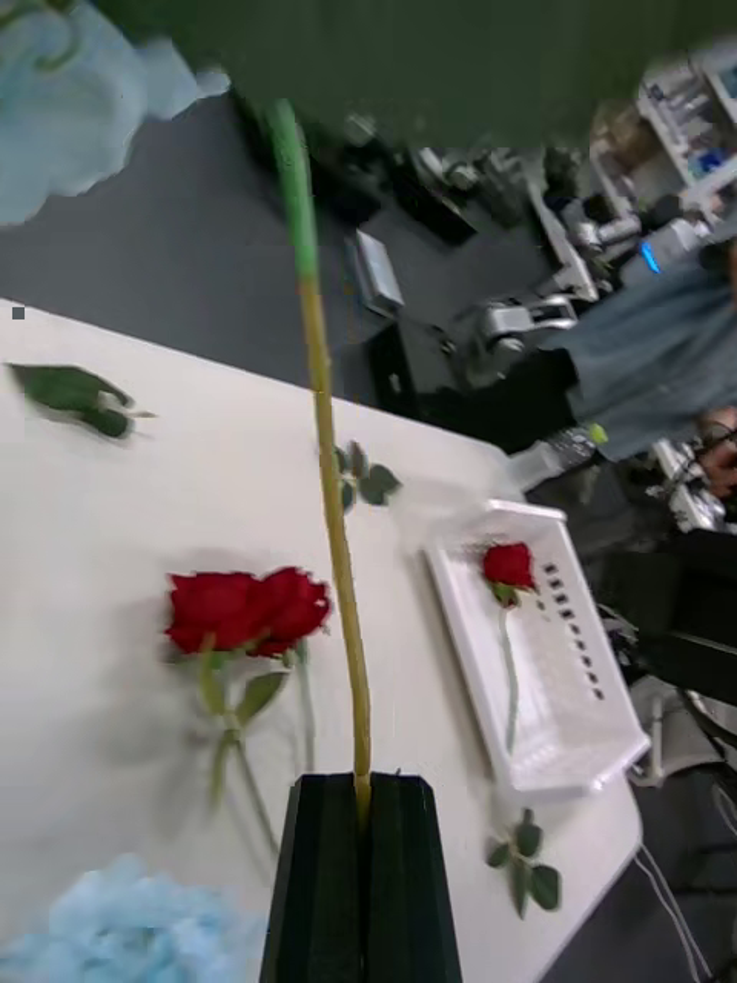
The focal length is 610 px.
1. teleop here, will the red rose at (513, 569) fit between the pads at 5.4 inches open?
yes
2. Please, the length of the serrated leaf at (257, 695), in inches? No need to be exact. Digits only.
2
